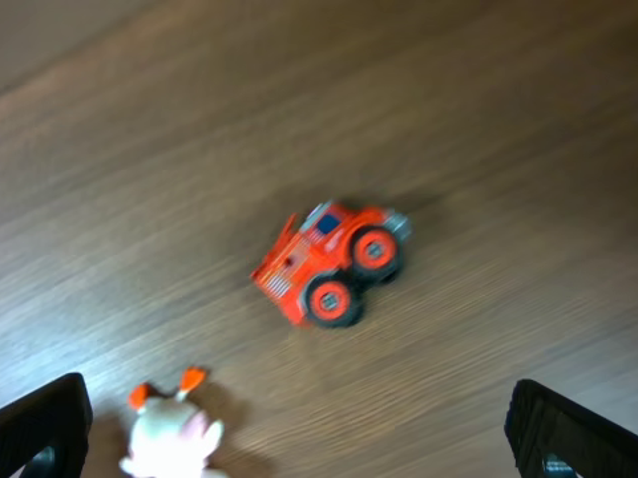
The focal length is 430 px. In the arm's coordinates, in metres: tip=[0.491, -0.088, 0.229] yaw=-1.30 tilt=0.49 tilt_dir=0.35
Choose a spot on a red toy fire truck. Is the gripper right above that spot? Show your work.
Red toy fire truck: pixel (331, 258)
Where the gripper would land: (319, 308)
Offset right in the picture ≈ 0.008 m
Offset up in the picture ≈ 0.033 m
Picture right, in the arm's axes = (cos(yaw), sin(yaw)) = (cos(-1.30), sin(-1.30)) = (0.267, -0.964)
Picture up, in the arm's axes = (-sin(yaw), cos(yaw)) = (0.964, 0.267)
Move = offset right * picture right + offset up * picture up = 0.008 * (0.267, -0.964) + 0.033 * (0.964, 0.267) = (0.034, 0.001) m
New position = tip + move = (0.491, -0.088) + (0.034, 0.001) = (0.525, -0.087) m
Distance to move = sqrt(0.034^2 + 0.001^2) = 0.034 m
Lined up (within 0.02 m)? 0.034 >= 0.02, so no
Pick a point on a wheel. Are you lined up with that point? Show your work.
Wheel: pixel (331, 298)
Where the gripper would land: (319, 308)
Offset right in the picture ≈ 0.008 m
Offset up in the picture ≈ 0.007 m
Picture right, in the arm's axes = (cos(yaw), sin(yaw)) = (cos(-1.30), sin(-1.30)) = (0.267, -0.964)
Picture up, in the arm's axes = (-sin(yaw), cos(yaw)) = (0.964, 0.267)
Move = offset right * picture right + offset up * picture up = 0.008 * (0.267, -0.964) + 0.007 * (0.964, 0.267) = (0.009, -0.006) m
New position = tip + move = (0.491, -0.088) + (0.009, -0.006) = (0.500, -0.094) m
Distance to move = sqrt(0.009^2 + (-0.006)^2) = 0.011 m
Lined up (within 0.02 m)? 0.011 < 0.02, so yes
